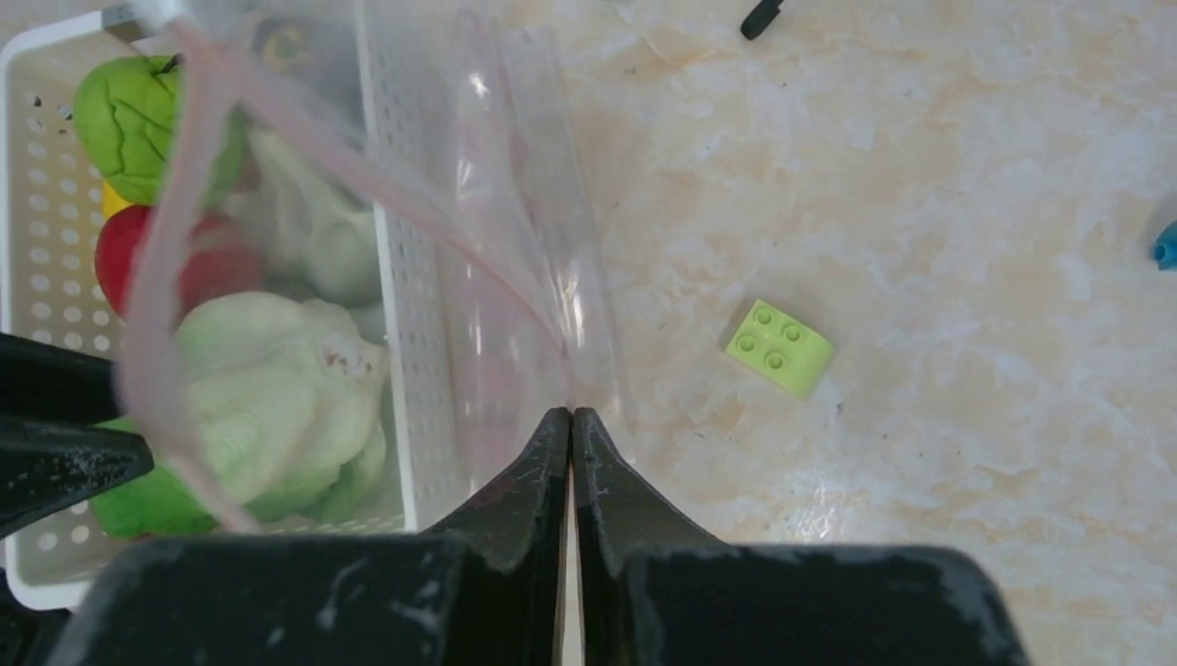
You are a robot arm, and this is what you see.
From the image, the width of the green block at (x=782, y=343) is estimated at 3 centimeters.
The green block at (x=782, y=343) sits 30 centimeters from the camera.
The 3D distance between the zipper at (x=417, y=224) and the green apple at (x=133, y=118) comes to 13 centimeters.
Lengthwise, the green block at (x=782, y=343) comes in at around 5 centimeters.
